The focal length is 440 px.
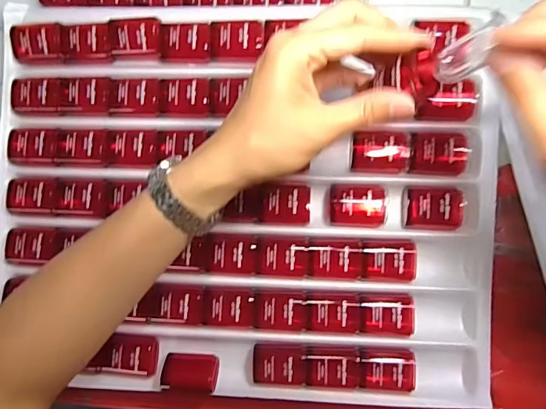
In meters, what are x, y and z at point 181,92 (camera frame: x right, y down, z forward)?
(-0.071, -0.087, 0.346)

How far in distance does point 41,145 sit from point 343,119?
9.93 inches

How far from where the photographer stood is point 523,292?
1.239 feet

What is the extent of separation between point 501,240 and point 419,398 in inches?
5.94

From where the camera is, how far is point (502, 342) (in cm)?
37.9

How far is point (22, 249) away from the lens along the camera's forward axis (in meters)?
0.351

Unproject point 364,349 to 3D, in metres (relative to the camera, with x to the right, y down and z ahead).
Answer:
(0.071, 0.112, 0.339)

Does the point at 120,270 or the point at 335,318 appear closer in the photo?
the point at 120,270

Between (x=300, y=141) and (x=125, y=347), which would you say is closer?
(x=300, y=141)

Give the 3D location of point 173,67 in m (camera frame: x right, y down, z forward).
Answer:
(-0.082, -0.112, 0.364)

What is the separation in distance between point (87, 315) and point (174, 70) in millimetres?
206

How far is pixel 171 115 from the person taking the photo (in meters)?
0.351

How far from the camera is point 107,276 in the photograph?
261 mm

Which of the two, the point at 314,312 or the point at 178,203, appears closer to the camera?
the point at 178,203

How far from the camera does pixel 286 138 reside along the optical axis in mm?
237

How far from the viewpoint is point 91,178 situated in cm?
34.8

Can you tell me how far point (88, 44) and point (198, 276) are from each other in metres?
0.205

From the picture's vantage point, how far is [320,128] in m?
0.239

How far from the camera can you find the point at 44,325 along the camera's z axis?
0.249 metres

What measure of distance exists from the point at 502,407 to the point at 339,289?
0.563 feet

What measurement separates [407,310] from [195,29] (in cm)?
27.0
